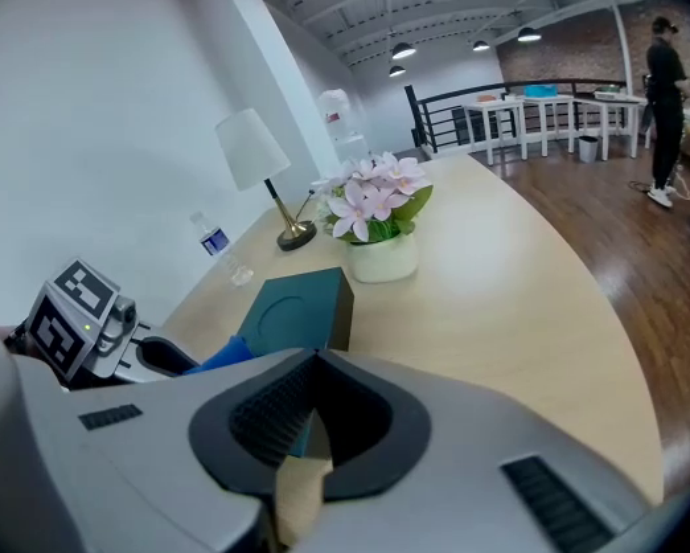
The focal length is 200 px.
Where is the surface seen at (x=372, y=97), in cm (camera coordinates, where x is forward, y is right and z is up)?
(361.7, 75.8, 413.8)

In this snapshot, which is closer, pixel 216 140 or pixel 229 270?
pixel 229 270

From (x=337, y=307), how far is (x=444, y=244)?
9.59 inches

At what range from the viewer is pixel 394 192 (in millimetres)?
250

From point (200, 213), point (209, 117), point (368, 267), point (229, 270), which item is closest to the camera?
point (368, 267)

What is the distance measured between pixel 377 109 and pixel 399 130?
2.417ft

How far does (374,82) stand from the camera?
11.231ft

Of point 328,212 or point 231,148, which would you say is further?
point 231,148

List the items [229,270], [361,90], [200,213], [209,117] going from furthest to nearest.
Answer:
[361,90], [209,117], [229,270], [200,213]

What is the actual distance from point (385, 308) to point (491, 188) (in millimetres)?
435

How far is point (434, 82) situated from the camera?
10.630 feet

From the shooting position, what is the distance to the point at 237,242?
79.7cm

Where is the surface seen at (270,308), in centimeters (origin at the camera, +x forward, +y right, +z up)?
(29.4, -11.3, -5.2)

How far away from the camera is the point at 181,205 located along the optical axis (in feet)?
1.88

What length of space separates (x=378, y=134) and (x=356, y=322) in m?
5.23

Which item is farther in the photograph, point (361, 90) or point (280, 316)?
point (361, 90)

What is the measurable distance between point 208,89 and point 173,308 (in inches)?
42.01

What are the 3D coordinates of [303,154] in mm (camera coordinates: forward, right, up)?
(1049, -240, 735)

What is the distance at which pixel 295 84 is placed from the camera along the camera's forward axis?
93.0cm

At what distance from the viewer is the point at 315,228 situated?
0.58 m

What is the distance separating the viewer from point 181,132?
1.742 feet

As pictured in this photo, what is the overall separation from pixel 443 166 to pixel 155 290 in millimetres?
1088

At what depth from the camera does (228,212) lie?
2.555 feet
